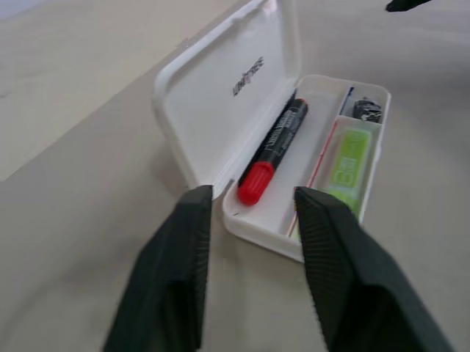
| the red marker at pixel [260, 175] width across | 0.017 metres. |
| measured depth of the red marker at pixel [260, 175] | 0.200 metres. |
